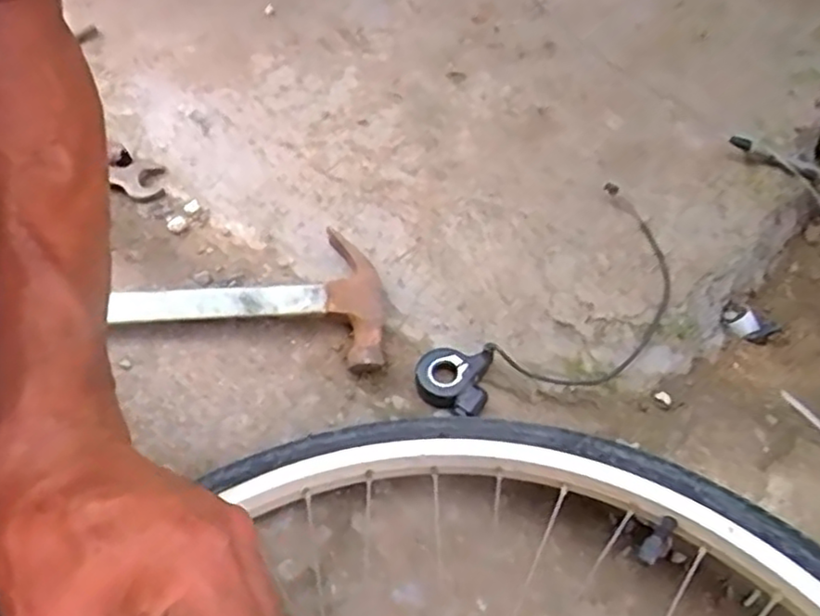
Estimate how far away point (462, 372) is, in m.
0.568
